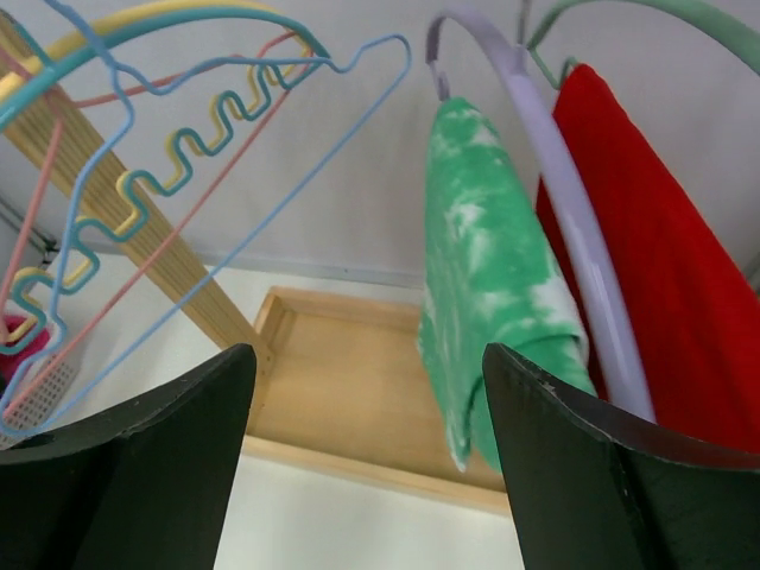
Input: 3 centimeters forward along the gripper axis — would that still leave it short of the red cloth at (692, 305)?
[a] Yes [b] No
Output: a
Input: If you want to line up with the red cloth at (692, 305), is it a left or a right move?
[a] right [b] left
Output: a
